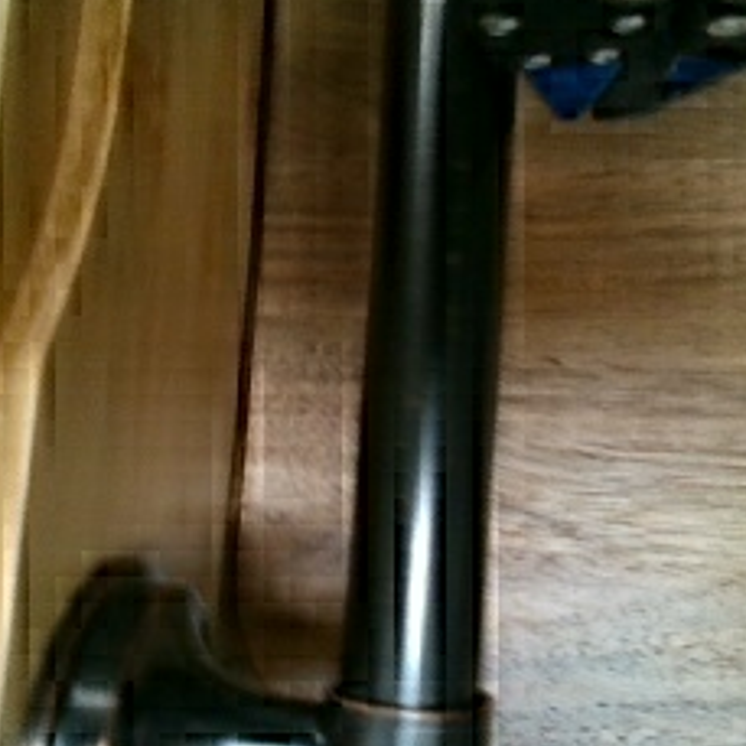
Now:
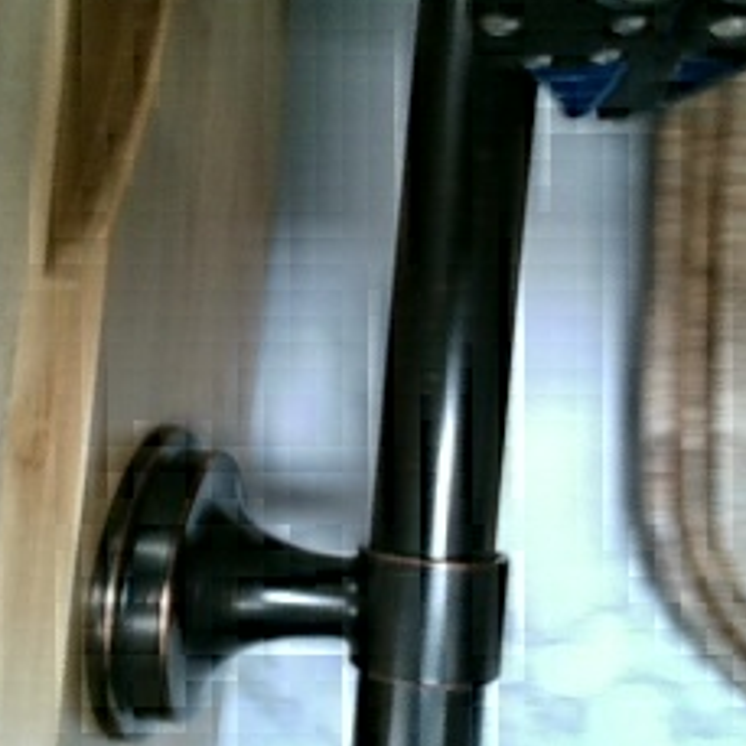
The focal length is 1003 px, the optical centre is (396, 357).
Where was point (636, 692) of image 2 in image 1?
out of view
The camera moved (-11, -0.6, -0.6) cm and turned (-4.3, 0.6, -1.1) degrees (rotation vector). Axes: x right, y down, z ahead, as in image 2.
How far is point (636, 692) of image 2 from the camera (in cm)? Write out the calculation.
In image 1: out of view, so can't triangulate
Estimated depth ≈ 24.1 cm
